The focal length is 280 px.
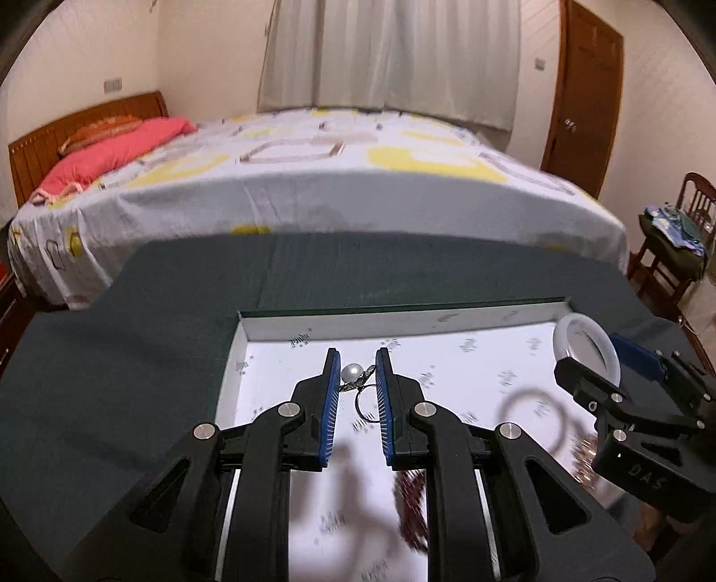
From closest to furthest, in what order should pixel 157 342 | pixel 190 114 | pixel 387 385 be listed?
pixel 387 385 → pixel 157 342 → pixel 190 114

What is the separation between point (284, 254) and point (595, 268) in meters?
0.556

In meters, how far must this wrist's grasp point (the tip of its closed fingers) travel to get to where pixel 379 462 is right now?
0.082

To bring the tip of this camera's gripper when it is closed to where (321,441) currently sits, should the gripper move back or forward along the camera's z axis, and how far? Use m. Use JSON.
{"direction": "back", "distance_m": 0.065}

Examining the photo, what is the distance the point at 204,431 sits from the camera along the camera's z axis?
0.193 ft

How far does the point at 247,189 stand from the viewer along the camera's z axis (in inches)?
15.84

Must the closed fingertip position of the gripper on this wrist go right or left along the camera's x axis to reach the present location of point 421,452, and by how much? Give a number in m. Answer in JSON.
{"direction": "right", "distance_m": 0.017}

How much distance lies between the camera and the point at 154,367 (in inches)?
7.42

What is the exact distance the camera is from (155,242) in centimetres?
39.3

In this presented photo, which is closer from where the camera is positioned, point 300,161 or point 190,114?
point 300,161

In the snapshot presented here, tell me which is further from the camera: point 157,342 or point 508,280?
point 508,280

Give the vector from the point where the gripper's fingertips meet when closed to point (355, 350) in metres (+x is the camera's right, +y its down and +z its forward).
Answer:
(-0.002, 0.016, 0.092)

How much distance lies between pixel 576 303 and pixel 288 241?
0.421 meters

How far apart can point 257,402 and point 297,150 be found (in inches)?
20.97

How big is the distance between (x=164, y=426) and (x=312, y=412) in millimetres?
168

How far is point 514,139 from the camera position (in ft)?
5.006

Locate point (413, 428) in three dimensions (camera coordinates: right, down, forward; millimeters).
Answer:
(16, 40, 71)

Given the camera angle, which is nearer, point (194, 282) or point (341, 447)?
point (341, 447)

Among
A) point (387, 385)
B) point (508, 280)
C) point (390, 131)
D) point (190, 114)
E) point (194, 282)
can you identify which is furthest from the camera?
point (190, 114)

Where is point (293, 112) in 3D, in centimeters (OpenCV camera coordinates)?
(-38.6, -104.9, 136.2)

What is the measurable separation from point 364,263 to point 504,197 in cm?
26.9

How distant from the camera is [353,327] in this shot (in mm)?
224

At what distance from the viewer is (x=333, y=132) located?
0.735 metres

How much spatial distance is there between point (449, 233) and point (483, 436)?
394 mm

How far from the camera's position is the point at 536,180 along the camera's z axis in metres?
0.489

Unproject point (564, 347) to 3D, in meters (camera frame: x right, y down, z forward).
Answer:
(0.126, 0.035, 0.132)

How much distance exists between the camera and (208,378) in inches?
7.49
